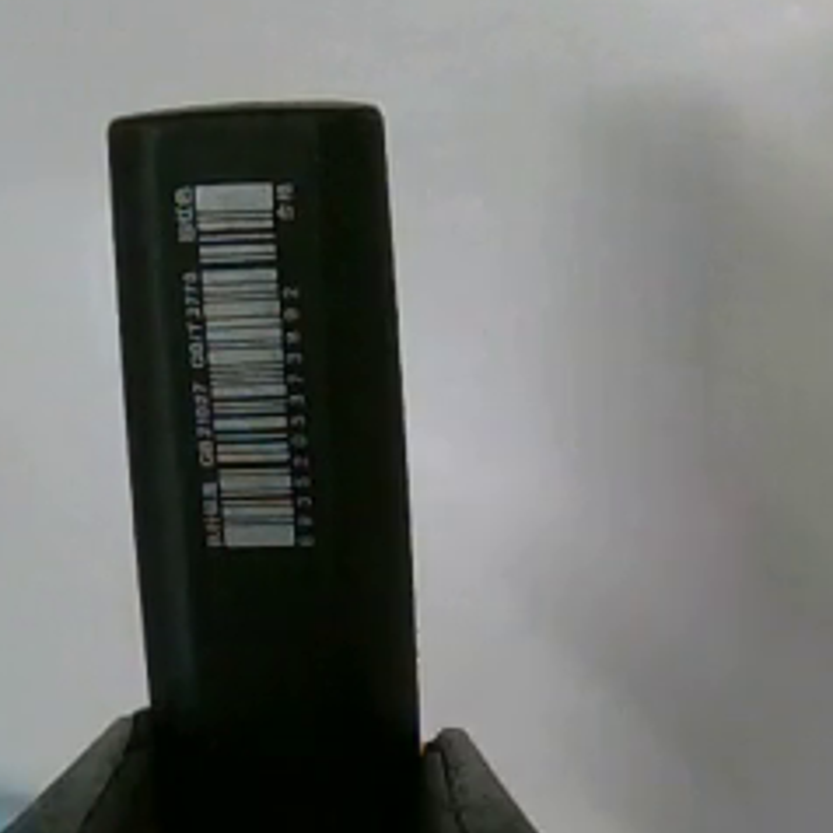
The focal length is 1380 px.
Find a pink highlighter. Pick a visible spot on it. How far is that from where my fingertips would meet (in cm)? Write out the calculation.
Where the fingertips would meet: pixel (291, 755), depth ≈ 14.9 cm
Pink highlighter: pixel (250, 211), depth ≈ 11.2 cm
Ahead = object depth - fingertip depth = 11.2 - 14.9 = -3.7 cm
Right of the fingertips ≈ -0.2 cm
Down from the fingertips ≈ -4.9 cm
Distance = √(ahead² + right² + down²) = √((-3.7)² + (-0.2)² + (-4.9)²) = 6.1 cm
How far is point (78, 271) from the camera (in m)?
0.241
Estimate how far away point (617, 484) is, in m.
0.206
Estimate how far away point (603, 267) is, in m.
0.195
